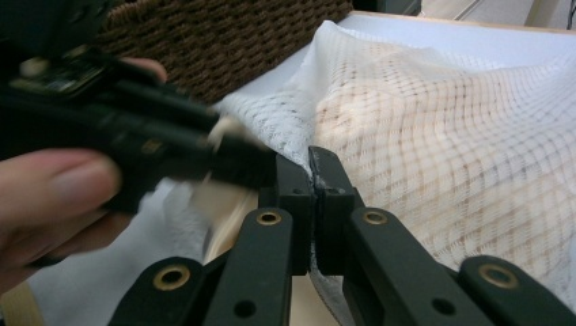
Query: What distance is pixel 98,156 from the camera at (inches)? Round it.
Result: 4 in
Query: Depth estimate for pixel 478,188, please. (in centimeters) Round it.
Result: 14 cm
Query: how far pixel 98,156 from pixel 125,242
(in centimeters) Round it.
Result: 15 cm
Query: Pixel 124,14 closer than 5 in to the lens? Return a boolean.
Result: false
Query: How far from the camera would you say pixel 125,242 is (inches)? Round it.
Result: 9 in
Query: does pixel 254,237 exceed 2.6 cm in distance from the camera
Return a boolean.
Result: true
